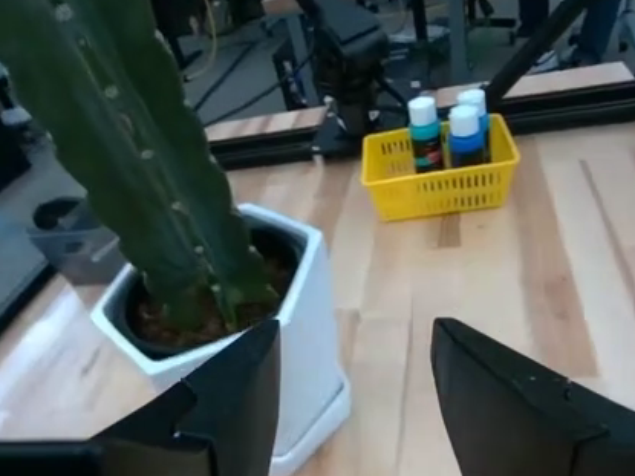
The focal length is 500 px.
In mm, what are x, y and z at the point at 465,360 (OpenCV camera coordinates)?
(26, 22, 86)

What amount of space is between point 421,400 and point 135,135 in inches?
10.26

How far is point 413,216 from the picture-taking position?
1.737ft

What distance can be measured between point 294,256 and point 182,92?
4.83 inches

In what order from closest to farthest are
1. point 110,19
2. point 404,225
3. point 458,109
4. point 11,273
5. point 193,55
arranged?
point 110,19
point 458,109
point 404,225
point 11,273
point 193,55

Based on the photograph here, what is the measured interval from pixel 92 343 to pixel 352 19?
46.7 cm

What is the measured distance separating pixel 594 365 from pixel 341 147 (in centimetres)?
42.1

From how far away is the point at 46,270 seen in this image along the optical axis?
0.615 m

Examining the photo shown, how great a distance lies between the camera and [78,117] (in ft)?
0.714

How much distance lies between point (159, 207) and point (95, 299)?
1.213 feet

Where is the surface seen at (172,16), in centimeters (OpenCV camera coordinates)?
(-137.2, -209.1, 473.6)

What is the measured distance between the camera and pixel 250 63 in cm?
415.7

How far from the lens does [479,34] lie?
10.102 feet

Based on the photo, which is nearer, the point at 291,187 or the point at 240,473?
the point at 240,473

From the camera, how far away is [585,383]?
0.331 metres

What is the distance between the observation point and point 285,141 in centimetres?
74.6

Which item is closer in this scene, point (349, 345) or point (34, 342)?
point (349, 345)

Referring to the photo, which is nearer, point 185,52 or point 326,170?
point 326,170

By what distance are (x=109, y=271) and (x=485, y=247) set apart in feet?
1.341

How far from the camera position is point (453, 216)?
0.519 meters

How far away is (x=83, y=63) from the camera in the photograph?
199 mm

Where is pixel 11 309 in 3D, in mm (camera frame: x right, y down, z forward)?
(-353, 83, 564)

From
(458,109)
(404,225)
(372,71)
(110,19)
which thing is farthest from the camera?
(372,71)
